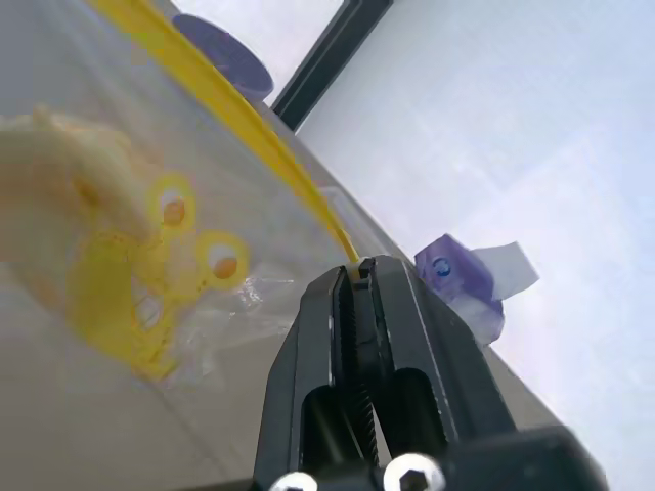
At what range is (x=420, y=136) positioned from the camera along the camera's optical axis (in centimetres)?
76.5

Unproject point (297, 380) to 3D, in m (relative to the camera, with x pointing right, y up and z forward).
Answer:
(-0.004, -0.022, 0.064)

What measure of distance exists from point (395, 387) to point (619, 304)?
0.74m

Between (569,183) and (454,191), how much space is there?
0.19 meters

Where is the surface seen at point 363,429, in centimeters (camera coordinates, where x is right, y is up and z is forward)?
(0.7, -3.1, 6.7)

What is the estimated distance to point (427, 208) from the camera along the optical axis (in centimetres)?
79.9

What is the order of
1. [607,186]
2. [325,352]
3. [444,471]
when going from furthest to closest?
[607,186], [325,352], [444,471]

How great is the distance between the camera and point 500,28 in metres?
0.64

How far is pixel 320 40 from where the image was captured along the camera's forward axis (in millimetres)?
795

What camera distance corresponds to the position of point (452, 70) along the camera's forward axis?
691 millimetres

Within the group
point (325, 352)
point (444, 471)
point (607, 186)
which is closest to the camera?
point (444, 471)

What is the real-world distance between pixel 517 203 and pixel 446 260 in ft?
0.76

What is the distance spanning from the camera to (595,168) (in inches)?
24.19

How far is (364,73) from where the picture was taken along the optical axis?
0.79 m

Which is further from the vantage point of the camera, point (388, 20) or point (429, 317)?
point (388, 20)

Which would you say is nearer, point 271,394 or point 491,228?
point 271,394

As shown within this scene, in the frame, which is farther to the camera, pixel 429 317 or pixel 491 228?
pixel 491 228

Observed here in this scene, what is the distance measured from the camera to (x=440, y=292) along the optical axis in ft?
1.82

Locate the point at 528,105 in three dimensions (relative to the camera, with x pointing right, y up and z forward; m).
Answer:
(0.331, 0.223, 0.644)

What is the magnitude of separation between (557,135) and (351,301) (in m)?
0.69

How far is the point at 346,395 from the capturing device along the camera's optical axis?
0.06 m

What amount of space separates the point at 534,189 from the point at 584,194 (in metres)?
0.07
